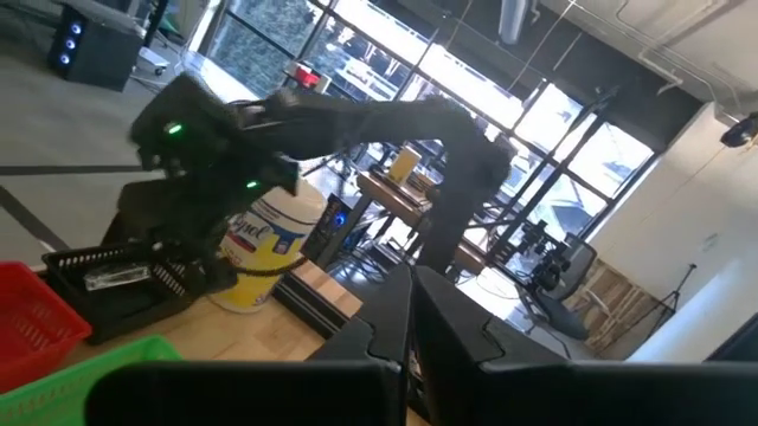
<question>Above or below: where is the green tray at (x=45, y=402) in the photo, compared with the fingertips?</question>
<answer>below</answer>
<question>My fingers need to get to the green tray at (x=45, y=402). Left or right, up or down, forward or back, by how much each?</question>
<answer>left 11.2 inches, down 7.6 inches, forward 5.6 inches</answer>
